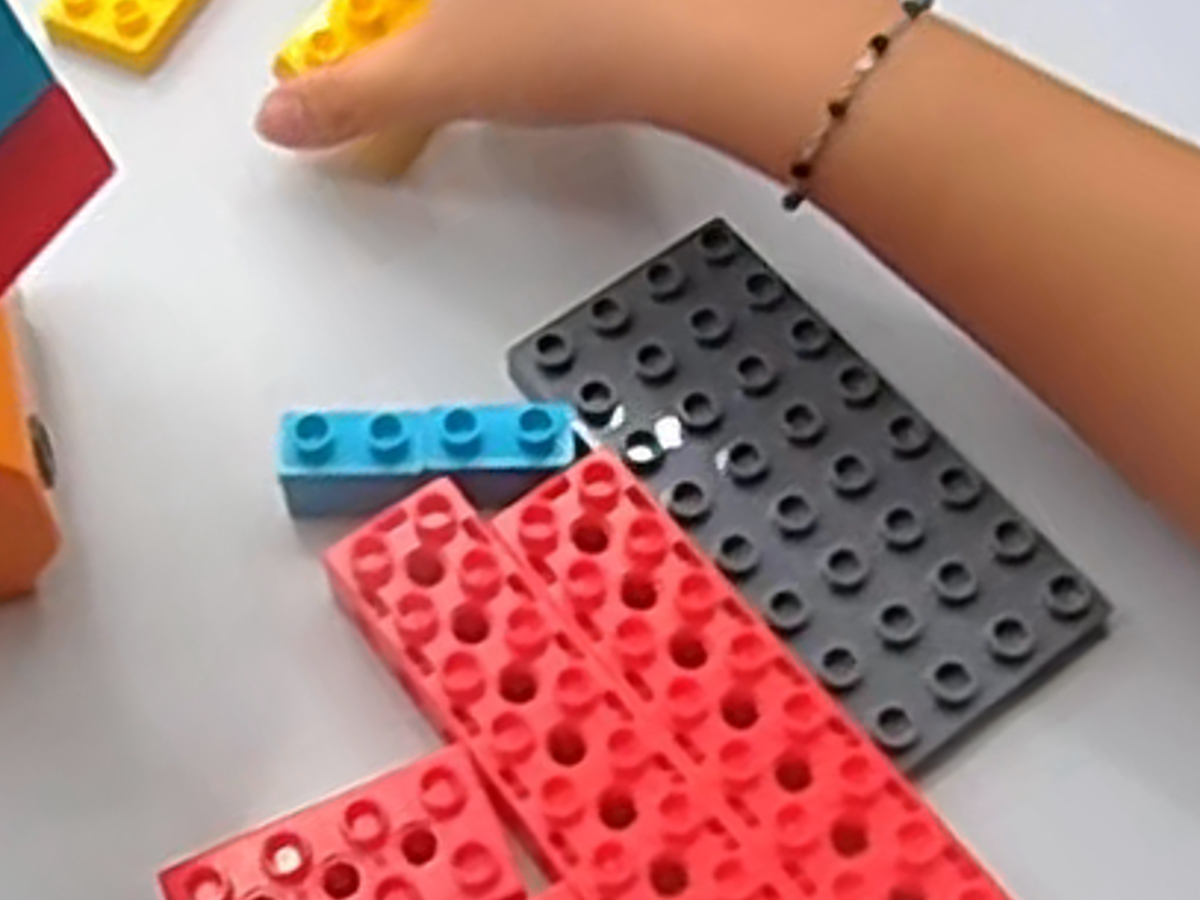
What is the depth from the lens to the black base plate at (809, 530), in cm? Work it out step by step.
Edge pixels: (604, 288), (1020, 701)
Actual size across the view ~ 12.9 cm
Apparent size = sqrt((1020 - 604)**2 + (701 - 288)**2) = 586 px
Focal length ~ 1830 px
Depth = focal length * actual size / apparent size = 1830 * 12.9 / 586 = 40.3 cm
